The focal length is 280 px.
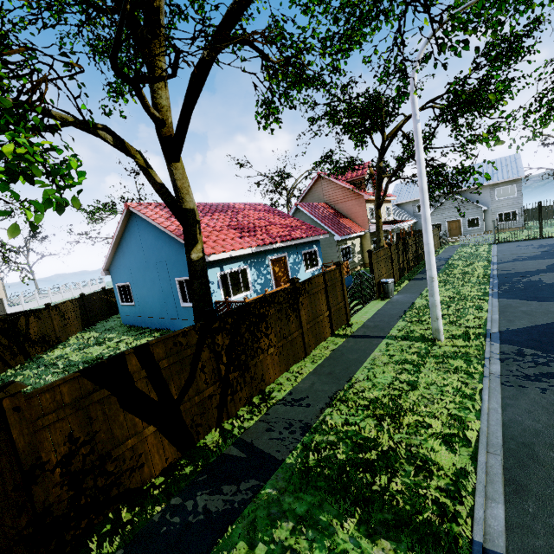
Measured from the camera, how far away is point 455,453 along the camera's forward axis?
4707 mm

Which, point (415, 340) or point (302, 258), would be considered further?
point (302, 258)

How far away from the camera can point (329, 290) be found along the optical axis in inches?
415

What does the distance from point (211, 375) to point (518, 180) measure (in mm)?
42806

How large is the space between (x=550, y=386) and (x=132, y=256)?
17373 mm

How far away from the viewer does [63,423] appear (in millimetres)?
4055

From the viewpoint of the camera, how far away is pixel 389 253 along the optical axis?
16.5m

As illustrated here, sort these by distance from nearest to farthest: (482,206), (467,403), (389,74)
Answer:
(467,403) < (389,74) < (482,206)

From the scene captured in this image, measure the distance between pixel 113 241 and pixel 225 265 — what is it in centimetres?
800

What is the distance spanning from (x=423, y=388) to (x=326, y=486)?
3.49 m

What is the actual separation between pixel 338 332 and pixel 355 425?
513 centimetres

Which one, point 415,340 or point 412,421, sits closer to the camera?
point 412,421

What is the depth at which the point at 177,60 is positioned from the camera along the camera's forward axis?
4.61 m

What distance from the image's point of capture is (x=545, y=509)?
3.64 meters

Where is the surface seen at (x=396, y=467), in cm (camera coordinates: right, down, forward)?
(196, 315, 457)

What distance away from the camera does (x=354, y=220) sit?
25.8m

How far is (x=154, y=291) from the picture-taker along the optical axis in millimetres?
14945

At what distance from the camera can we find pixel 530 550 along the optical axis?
10.7 ft

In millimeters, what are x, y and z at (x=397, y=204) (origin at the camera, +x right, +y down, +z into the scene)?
(18160, -10870, 41656)

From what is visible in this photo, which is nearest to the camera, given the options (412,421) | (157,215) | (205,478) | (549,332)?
(205,478)

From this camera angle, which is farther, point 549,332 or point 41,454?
point 549,332

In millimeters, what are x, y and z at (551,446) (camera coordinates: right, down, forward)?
(4492, 2766, 4527)

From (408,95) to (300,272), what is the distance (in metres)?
11.7
